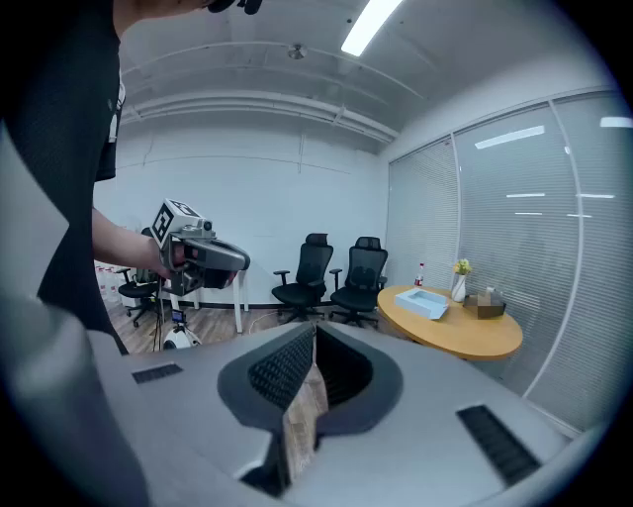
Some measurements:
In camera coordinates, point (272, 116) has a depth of 1.84 m.
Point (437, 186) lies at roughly 1.36 m from the camera.
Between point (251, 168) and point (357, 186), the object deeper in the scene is point (357, 186).
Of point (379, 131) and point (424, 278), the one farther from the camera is point (379, 131).
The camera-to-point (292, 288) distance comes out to 1.82 m.
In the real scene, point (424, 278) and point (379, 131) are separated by 2.26 m, point to point.
